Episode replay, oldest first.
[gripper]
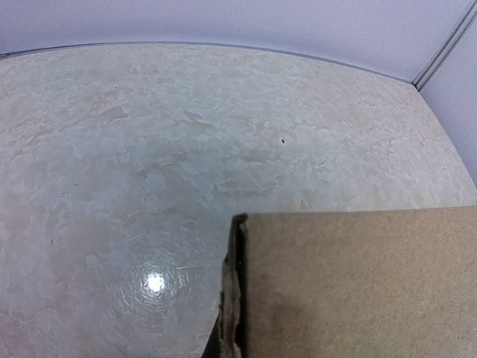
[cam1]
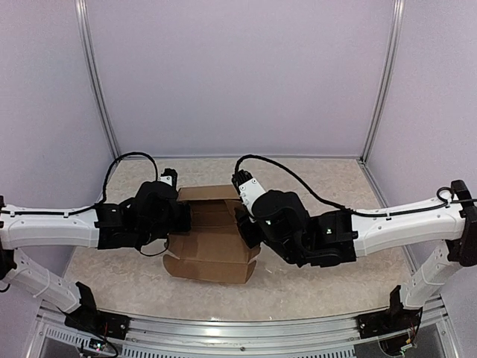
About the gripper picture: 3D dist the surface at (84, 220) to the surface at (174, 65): 11.6 inches
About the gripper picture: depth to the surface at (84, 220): 9.7 inches
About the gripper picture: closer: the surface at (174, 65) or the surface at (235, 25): The surface at (174, 65)
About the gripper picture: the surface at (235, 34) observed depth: 19.5 inches
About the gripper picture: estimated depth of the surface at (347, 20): 19.2 inches
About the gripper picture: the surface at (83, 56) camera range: 15.0 inches
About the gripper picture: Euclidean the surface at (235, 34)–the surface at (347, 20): 10.2 inches
